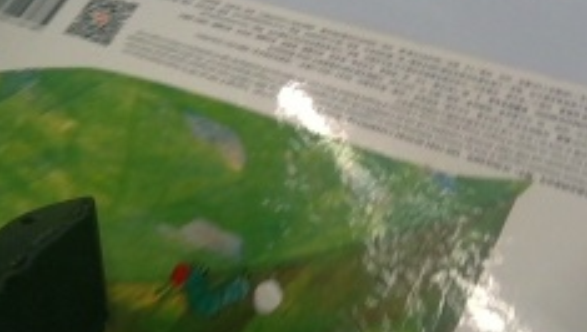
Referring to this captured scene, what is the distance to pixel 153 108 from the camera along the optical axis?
0.12 m

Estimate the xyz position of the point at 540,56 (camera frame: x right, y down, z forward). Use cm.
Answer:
(5.9, -2.6, 12.7)

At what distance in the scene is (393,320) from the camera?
0.313 ft

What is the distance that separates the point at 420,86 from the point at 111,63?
0.241ft

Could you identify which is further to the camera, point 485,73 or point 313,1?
point 313,1

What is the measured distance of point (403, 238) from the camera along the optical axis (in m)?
0.10

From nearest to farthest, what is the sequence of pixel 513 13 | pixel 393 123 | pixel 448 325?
pixel 448 325, pixel 393 123, pixel 513 13

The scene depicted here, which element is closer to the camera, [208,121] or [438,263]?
[438,263]

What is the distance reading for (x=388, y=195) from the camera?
4.18 inches

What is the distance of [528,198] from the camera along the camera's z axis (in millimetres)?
101

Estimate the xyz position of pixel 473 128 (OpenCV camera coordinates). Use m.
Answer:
(0.037, -0.008, 0.110)

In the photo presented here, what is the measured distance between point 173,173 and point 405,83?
0.05 m

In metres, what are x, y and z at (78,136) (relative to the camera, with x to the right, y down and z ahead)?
(-0.048, -0.007, 0.125)

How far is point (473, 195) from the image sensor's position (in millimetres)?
103

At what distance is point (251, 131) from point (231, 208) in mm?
18

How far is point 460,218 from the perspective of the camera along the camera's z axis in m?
0.10

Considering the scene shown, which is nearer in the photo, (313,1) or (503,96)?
(503,96)

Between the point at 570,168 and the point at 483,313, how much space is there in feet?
0.11

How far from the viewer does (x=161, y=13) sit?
13.9 cm

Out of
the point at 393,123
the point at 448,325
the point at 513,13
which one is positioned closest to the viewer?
the point at 448,325

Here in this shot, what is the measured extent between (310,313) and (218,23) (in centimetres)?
7.5

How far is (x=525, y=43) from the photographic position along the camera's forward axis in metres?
0.13

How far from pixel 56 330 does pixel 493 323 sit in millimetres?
69
